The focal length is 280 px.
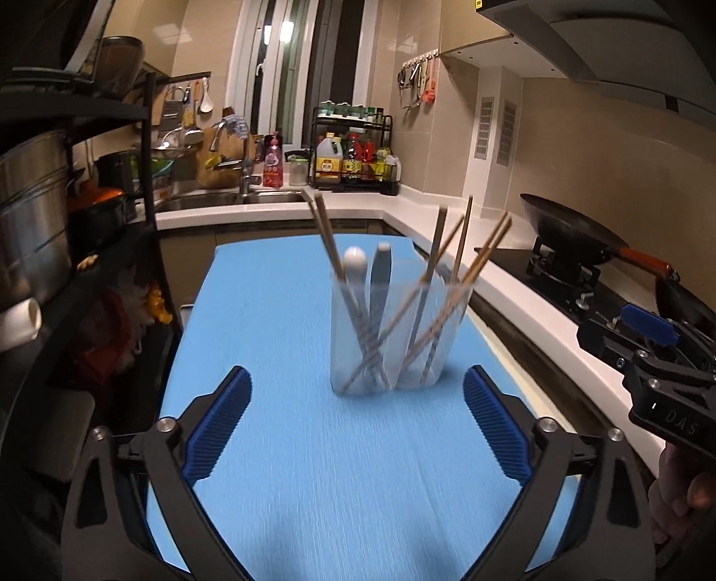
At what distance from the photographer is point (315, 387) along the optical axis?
1.049 ft

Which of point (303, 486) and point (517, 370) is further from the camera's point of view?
point (517, 370)

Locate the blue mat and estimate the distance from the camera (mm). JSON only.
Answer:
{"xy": [277, 313], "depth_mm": 443}

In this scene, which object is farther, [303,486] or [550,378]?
[550,378]

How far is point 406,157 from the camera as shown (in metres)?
1.17

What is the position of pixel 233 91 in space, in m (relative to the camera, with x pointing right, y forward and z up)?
(-0.656, 1.056, 1.049)

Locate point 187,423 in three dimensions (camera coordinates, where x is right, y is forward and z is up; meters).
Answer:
(-0.054, 0.068, -0.042)

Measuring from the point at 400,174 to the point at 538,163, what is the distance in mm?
657

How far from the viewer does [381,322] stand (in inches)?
10.64

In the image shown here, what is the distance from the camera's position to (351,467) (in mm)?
231

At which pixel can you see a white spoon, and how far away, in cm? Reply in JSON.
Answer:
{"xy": [355, 263], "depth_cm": 23.2}

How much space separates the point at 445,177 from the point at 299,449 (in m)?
1.16

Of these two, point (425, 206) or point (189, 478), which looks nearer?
point (189, 478)

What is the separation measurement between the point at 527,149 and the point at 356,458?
1230 mm

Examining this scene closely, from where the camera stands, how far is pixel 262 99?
1149 mm

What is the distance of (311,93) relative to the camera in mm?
1198

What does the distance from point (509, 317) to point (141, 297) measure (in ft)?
3.53

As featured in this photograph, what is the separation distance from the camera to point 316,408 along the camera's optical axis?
0.960 feet

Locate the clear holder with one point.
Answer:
(398, 339)

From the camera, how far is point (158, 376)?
0.62 meters
